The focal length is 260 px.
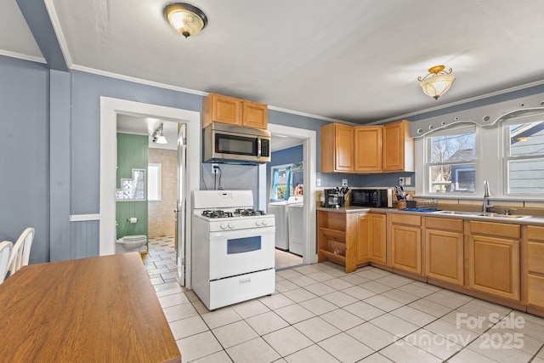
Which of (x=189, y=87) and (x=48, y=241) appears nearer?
(x=48, y=241)

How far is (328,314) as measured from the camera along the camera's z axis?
2.50m

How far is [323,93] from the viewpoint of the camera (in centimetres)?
324

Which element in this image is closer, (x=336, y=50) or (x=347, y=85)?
(x=336, y=50)

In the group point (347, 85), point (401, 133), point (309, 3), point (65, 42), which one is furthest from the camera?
point (401, 133)

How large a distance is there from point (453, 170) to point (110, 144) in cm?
439

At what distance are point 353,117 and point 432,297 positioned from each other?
2.87 meters

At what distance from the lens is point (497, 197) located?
125 inches

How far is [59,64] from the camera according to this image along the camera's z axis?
2.29m

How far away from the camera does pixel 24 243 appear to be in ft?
5.77

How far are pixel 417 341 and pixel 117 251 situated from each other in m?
4.65

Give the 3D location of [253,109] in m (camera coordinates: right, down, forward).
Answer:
(-0.23, -0.92, 3.28)

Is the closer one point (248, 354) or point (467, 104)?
point (248, 354)

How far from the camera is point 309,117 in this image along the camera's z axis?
420cm

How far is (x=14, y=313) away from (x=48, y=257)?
72.7 inches

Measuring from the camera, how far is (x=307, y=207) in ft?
13.6

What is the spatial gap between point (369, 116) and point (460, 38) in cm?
233

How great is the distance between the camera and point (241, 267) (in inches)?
107

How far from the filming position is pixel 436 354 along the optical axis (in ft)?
6.24

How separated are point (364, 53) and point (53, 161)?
2.95 meters

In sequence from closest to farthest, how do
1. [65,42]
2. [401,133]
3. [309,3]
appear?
[309,3] → [65,42] → [401,133]

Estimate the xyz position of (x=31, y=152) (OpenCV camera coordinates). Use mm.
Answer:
(-2197, -264, 2363)

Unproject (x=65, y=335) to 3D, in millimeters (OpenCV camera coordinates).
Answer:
(-609, 455, 764)
